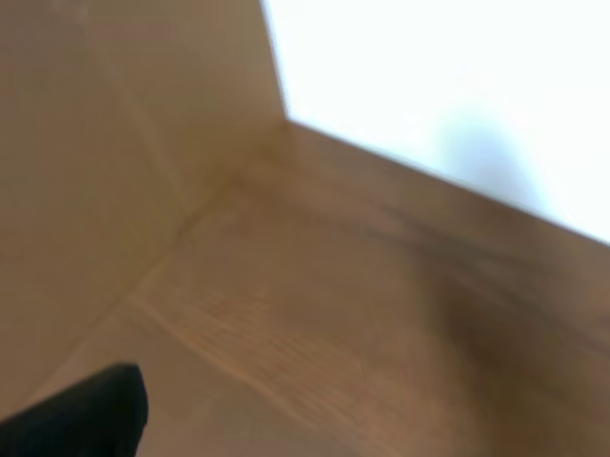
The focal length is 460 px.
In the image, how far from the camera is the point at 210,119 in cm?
58.0

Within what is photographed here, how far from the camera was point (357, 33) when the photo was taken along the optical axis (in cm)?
51.7

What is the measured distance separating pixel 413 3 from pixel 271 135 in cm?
30.6

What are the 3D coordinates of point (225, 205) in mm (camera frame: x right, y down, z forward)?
(-104, -31, 641)

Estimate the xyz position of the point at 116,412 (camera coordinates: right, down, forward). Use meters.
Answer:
(-0.035, 0.034, 0.090)

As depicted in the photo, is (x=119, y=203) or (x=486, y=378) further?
(x=119, y=203)

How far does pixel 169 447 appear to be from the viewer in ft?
1.54

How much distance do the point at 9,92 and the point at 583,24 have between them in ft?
1.54

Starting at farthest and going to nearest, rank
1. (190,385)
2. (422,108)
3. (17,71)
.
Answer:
(422,108) → (190,385) → (17,71)

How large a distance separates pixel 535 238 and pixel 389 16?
0.31 metres

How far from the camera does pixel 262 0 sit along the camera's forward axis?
0.57 m

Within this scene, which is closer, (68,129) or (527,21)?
(527,21)

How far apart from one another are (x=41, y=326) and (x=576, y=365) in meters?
0.55

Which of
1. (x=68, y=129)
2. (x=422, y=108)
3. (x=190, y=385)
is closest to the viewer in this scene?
(x=68, y=129)

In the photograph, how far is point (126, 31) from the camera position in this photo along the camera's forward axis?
446 millimetres

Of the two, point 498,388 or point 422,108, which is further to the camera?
point 422,108

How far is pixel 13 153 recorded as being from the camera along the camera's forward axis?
1.338 feet

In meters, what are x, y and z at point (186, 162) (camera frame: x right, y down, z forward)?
(-0.140, -0.080, 0.574)

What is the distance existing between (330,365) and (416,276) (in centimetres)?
14.5

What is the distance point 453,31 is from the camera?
0.44 m

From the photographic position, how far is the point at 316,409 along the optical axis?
0.47 metres

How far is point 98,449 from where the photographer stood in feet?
0.28

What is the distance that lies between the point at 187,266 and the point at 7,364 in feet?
0.65
